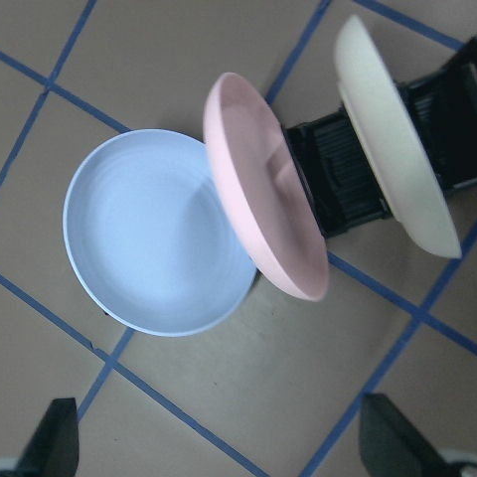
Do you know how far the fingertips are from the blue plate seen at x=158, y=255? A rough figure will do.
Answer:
I'd put it at 32 cm.
